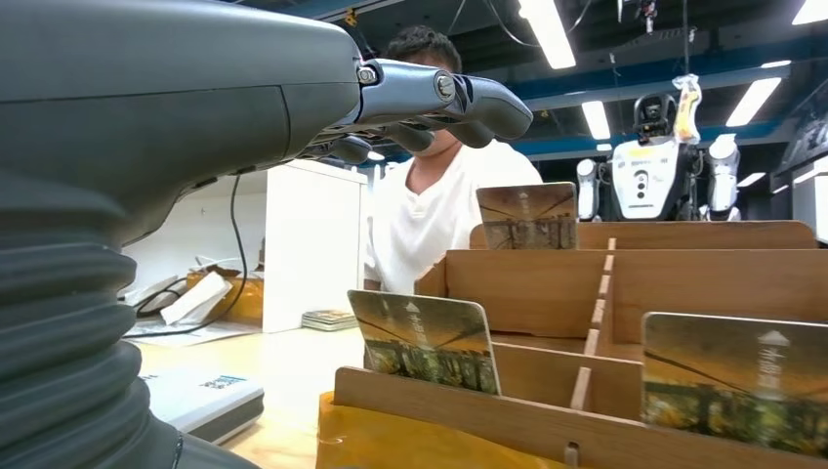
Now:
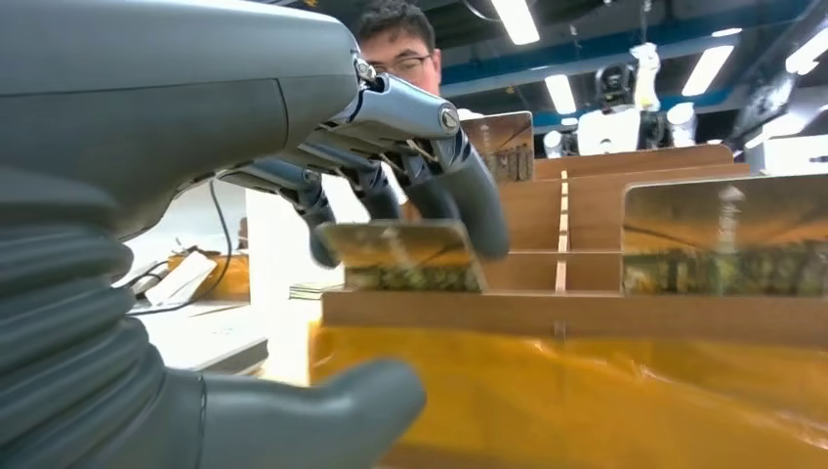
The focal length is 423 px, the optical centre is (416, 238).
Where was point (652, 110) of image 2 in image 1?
[692, 143]
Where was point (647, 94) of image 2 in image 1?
[688, 126]
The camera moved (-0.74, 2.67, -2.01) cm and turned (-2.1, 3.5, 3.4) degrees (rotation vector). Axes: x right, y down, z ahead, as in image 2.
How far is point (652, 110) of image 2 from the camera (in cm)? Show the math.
In image 1: (692, 143)
Lens distortion: small
With the camera's turn undone = (692, 143) rotated by (2.1, -3.5, -3.4) degrees = (653, 115)
Shift in y = 115 − 110 = 5 px, too small to triangulate
Depth ≈ 173.5 cm
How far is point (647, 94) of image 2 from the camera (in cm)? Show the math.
In image 1: (688, 126)
Lens distortion: small
With the camera's turn undone = (688, 126) rotated by (2.1, -3.5, -3.4) degrees = (648, 99)
Shift in y = 99 − 94 = 5 px, too small to triangulate
Depth ≈ 174.3 cm
